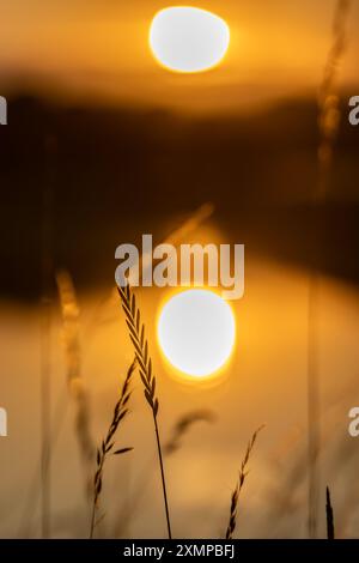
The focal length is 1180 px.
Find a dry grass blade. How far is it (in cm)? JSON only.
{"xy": [144, 374], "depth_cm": 103.0}
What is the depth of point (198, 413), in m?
1.335
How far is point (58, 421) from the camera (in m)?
1.278
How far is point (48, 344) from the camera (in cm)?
130.1
